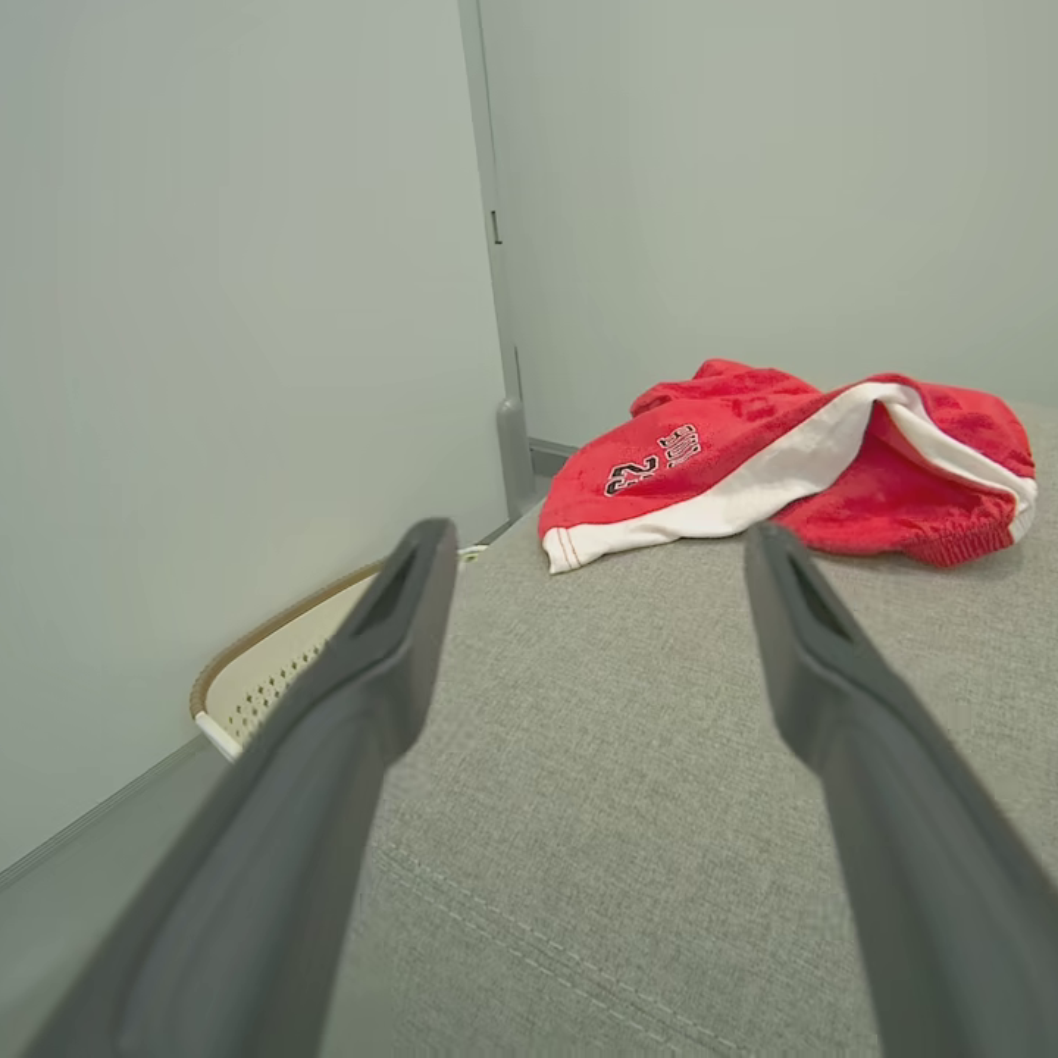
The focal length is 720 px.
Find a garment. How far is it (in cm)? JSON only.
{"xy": [888, 465], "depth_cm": 33.9}
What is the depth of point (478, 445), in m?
0.855
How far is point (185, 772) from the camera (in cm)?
65.6
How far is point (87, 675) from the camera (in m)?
0.561
